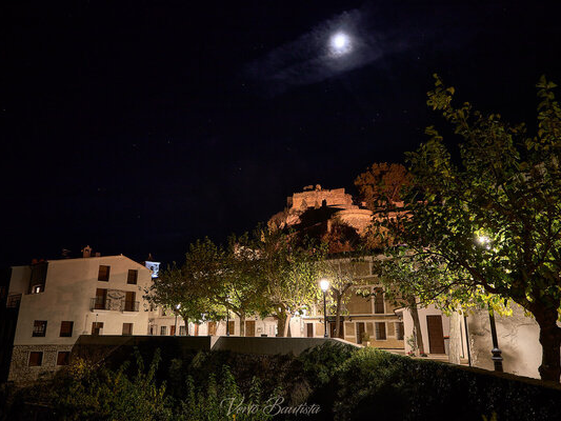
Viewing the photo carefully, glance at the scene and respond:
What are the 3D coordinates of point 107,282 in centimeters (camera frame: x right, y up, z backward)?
(-1856, -776, -4188)

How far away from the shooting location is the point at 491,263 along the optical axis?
10.1 meters

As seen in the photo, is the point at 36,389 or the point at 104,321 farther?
the point at 104,321

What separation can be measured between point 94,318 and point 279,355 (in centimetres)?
2523

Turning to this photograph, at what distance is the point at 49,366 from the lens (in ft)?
116

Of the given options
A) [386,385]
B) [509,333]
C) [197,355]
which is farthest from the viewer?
[197,355]

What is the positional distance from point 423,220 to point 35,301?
3752 cm

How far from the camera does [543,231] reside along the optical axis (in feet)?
32.0

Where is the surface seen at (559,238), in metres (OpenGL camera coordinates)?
(6.44, -0.65, -9.27)

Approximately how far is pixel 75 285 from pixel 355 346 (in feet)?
102

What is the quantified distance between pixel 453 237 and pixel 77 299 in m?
38.6

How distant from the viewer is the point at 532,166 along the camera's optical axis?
983cm

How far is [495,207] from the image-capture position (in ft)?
31.4

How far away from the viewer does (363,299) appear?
38.3 m

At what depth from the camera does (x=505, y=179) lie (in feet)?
33.5

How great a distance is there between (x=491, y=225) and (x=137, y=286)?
41.7m

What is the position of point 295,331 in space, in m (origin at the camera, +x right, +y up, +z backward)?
(1.41, -11.60, -37.95)

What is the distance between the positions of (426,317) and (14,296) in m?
39.3

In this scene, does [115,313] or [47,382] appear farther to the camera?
[115,313]

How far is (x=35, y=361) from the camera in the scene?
35.2 m

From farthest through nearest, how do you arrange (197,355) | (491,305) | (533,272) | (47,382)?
1. (47,382)
2. (197,355)
3. (491,305)
4. (533,272)

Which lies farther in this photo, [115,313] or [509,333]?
[115,313]

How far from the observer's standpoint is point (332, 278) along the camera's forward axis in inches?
1196
